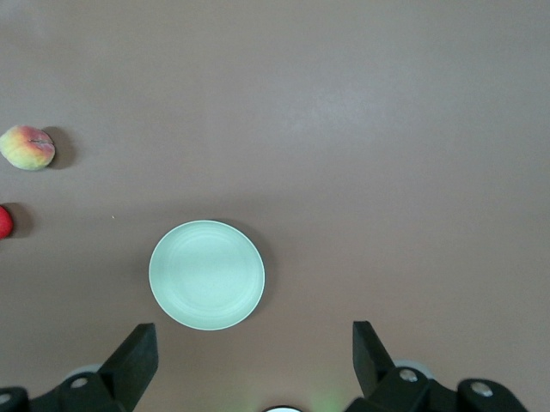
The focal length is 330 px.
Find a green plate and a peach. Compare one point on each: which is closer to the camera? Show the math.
Green plate: at (207, 276), depth: about 65.6 cm
Peach: at (27, 148), depth: about 55.8 cm
Compare the depths: 55.8 < 65.6
Answer: peach
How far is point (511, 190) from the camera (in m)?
0.626
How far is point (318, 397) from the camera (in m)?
0.709
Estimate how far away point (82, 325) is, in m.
0.686
